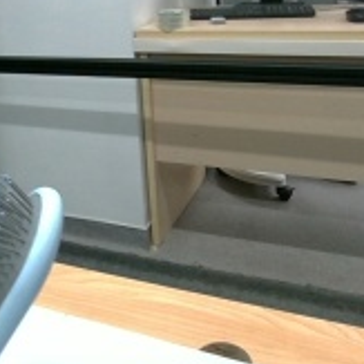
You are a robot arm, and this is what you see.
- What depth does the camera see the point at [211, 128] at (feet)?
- Around 5 feet
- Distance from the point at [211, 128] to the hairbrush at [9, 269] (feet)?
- Around 4 feet
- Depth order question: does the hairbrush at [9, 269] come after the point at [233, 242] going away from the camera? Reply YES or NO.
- NO
